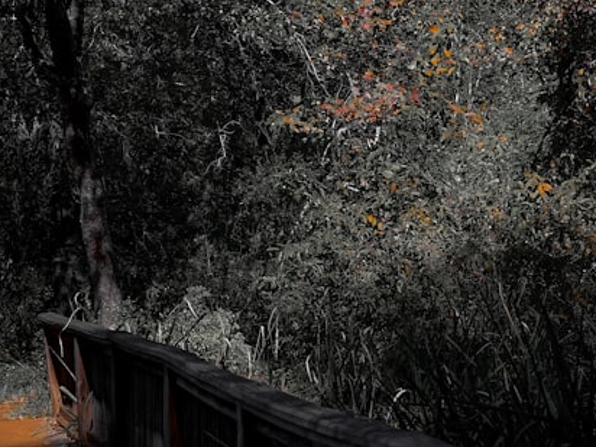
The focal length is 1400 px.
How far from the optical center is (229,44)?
59.4 feet

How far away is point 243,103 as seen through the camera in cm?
1884

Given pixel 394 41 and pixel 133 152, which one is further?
pixel 133 152

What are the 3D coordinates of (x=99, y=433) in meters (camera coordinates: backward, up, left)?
(-9.41, -1.37, 1.29)

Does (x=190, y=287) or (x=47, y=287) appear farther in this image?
(x=47, y=287)

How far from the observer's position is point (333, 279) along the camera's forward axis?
37.6 ft

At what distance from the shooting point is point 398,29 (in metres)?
14.8

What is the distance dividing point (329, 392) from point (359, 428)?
3.00 metres

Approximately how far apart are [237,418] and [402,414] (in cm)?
78

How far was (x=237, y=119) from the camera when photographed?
62.1 ft

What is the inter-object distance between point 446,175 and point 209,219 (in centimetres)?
812

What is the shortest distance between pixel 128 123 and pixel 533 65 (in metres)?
6.64

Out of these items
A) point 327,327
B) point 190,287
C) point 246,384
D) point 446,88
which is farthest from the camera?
point 190,287

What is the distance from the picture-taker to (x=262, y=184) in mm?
16907

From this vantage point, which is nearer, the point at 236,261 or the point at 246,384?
the point at 246,384

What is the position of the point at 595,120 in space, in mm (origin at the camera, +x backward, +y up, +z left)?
(-16774, 1247, -3622)

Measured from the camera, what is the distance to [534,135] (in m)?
13.0

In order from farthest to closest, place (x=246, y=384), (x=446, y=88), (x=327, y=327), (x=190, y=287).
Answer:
(x=190, y=287)
(x=446, y=88)
(x=327, y=327)
(x=246, y=384)

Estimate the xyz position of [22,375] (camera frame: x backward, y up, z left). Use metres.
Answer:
(-16.84, -1.76, 3.20)

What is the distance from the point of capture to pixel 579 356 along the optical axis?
5.67m

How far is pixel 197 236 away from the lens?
64.4 ft

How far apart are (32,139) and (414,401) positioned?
13736mm

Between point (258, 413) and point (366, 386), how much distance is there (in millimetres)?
2231
